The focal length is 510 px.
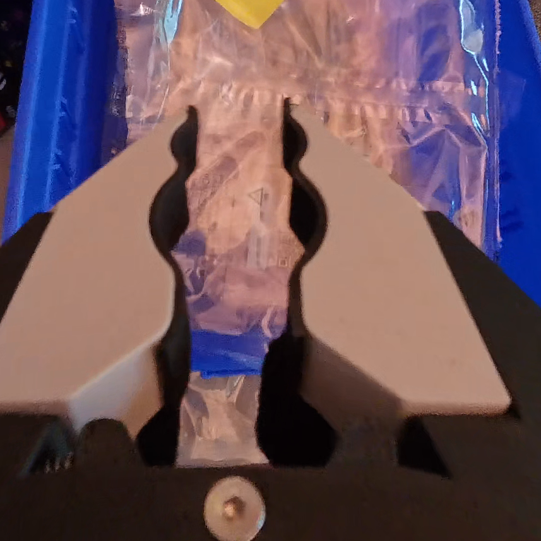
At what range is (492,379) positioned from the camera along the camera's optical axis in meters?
0.073

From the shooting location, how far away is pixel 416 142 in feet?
0.686

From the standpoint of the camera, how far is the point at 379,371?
72 mm

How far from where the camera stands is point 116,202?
0.306 ft

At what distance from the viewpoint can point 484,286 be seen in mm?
84

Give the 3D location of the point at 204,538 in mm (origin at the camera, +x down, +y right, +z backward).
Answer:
(24, -7, -54)

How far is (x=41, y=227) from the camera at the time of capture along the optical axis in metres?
0.087

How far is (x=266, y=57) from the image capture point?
201 millimetres

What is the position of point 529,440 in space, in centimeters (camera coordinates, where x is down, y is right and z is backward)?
(1.8, 3.0, -6.7)

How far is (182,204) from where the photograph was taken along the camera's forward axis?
108 mm

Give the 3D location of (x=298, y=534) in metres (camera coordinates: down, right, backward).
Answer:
(0.023, 0.002, -0.055)

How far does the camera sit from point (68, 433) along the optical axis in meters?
0.068
